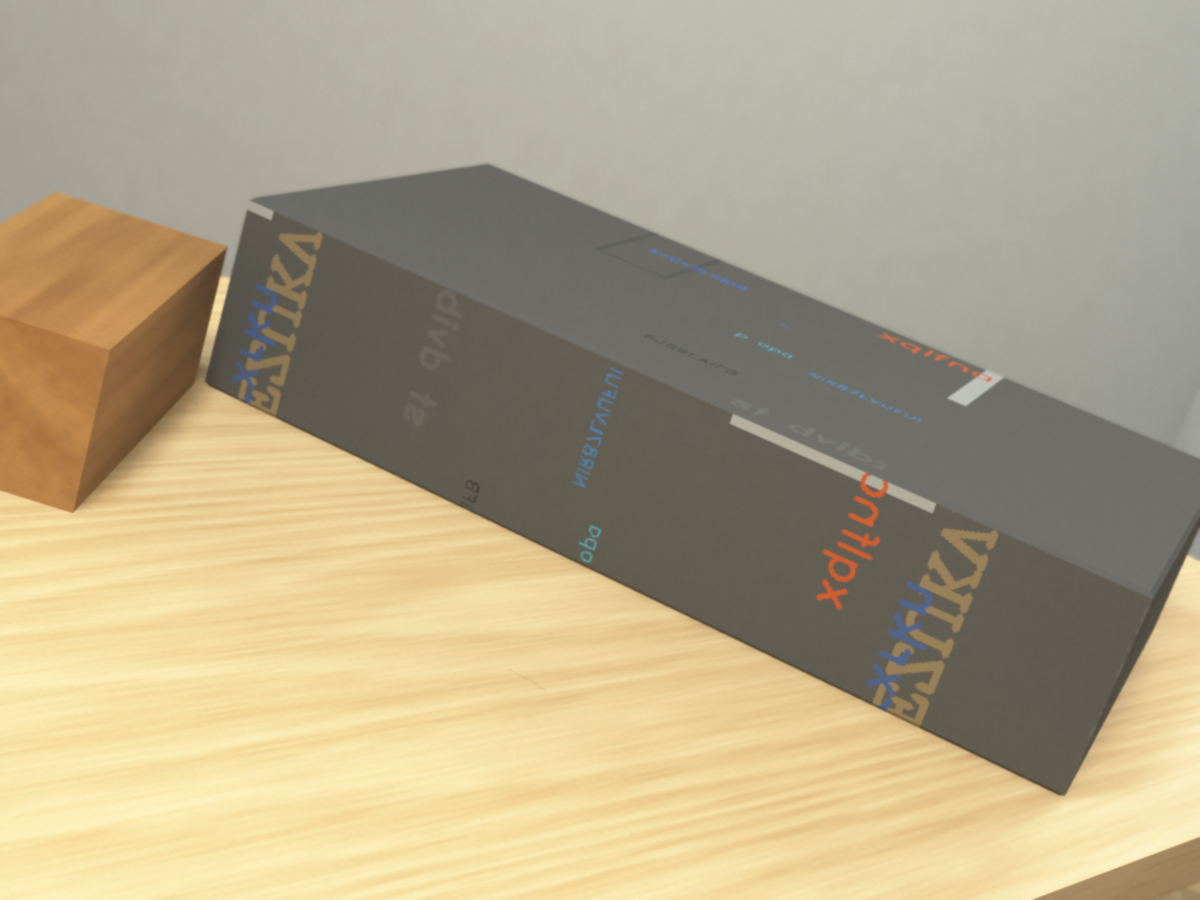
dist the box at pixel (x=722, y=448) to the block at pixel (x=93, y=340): 9.7 centimetres
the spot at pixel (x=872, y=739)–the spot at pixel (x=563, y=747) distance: 5.6 centimetres
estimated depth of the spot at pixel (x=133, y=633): 25.4 centimetres
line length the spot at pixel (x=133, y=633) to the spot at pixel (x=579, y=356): 9.0 centimetres
